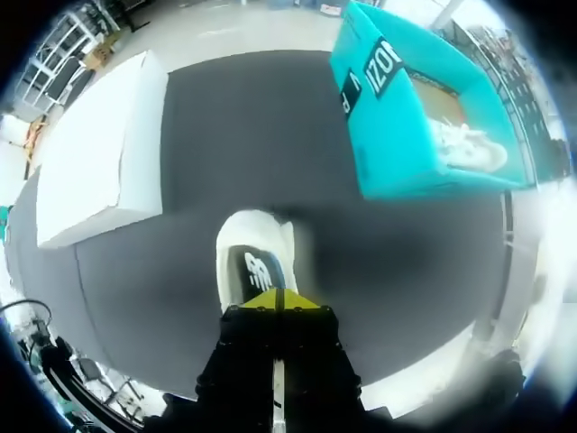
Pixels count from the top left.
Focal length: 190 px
Input: camera to pixel 187,350 distance pls
In mm, please. Leave out the unit.
Output: 244
Input: camera to pixel 323,111 distance pls
In mm, please. Leave out the unit.
Output: 264
Input: camera to pixel 393,305 distance pls
In mm, please. Leave out the unit.
Output: 261
Input: camera to pixel 314,228 distance pls
In mm, please. Leave out the unit.
Output: 258
Input: camera to pixel 379,176 distance pls
In mm, please. Leave out the unit.
Output: 199
Input: camera to pixel 292,96 distance pls
In mm, please. Leave out the unit.
Output: 263
Input: Measure pixel 393,305 to pixel 379,176, straight line. In mm, please. Leave out the unit.
Output: 221
Input: In three-dimensional space, how far apart are pixel 187,350 and pixel 153,290 (mm)? Leave out the unit.
Output: 122
